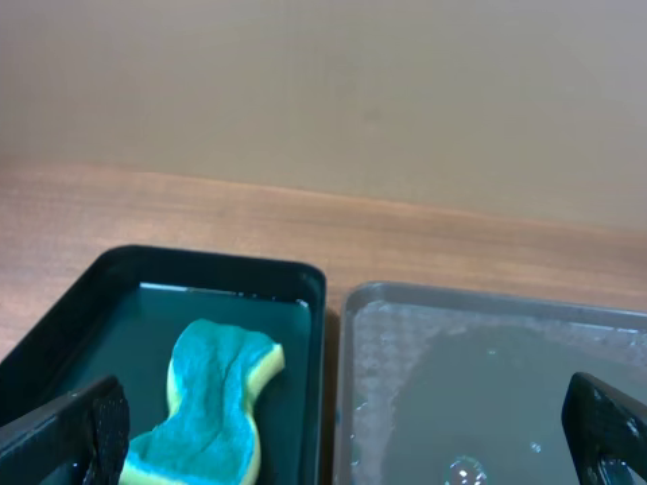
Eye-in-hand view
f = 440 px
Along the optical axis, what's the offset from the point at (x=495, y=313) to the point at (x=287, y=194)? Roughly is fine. 20 centimeters
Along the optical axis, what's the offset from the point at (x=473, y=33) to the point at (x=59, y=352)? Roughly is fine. -19 centimeters
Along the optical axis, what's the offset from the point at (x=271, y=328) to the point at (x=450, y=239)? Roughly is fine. 18 centimeters
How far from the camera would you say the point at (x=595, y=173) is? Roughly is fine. 59 centimeters
